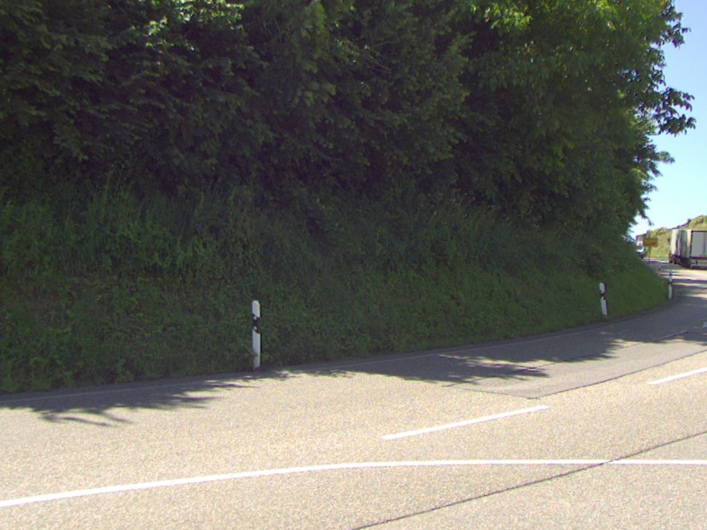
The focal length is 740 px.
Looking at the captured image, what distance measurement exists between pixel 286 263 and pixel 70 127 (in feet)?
15.8

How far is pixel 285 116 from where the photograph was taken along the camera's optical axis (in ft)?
52.1

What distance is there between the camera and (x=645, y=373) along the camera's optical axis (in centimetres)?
1152

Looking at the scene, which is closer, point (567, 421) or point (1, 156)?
point (567, 421)

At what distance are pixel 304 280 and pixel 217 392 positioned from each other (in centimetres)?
583

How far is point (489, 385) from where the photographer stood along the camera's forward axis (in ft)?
33.0

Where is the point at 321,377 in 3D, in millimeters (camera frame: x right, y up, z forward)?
(-458, -1498, 10230)

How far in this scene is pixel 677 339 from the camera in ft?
53.0

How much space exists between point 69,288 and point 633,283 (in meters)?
25.2

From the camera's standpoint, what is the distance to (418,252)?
728 inches

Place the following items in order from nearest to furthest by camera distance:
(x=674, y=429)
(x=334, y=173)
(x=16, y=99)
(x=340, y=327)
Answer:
1. (x=674, y=429)
2. (x=16, y=99)
3. (x=340, y=327)
4. (x=334, y=173)

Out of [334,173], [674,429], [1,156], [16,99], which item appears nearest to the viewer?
[674,429]

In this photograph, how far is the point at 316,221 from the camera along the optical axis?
1617cm

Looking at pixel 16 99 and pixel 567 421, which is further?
pixel 16 99

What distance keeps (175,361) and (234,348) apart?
101 centimetres

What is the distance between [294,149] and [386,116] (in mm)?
2439

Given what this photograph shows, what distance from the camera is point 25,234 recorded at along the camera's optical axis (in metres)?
11.1

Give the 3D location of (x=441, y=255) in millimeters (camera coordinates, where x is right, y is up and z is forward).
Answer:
(2183, 219, 19273)

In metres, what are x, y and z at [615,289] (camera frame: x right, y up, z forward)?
(9.20, -0.86, 27.68)

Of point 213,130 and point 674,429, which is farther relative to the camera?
point 213,130

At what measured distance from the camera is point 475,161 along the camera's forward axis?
74.7ft

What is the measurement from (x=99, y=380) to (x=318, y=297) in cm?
573

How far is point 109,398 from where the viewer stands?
8421mm
